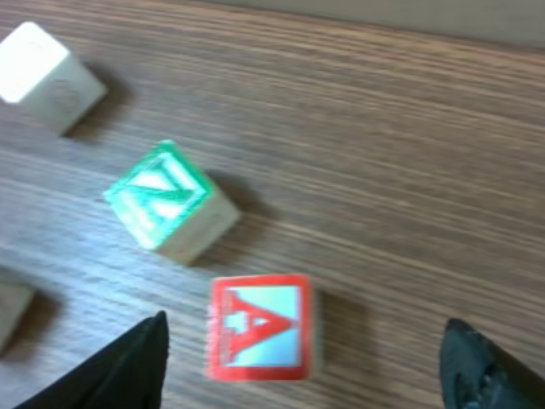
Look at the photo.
### From the camera's view, does putting your hand on the left side of the cat cube at (263, 342) and pushing move the cat cube at (263, 342) toward the green-faced cube at (174, 210)?
no

### If the image were displayed upside down on a monitor, which of the green-faced cube at (174, 210) or the cat cube at (263, 342) would a viewer see further up the screen?
the cat cube

### If you scanned the image starting at its right edge, which would you reach last, the green-faced cube at (174, 210) or the cat cube at (263, 342)?
the green-faced cube

